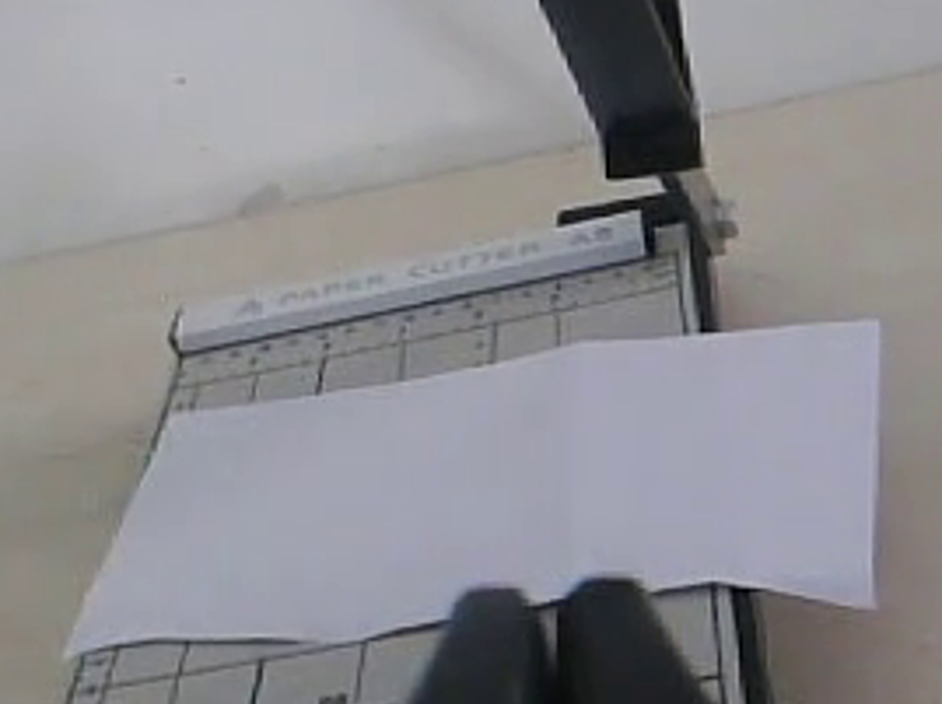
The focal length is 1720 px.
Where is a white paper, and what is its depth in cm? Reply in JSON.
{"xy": [677, 460], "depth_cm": 46.3}
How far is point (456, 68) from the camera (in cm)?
68.7
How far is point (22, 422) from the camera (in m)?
0.636
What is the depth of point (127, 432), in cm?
61.2
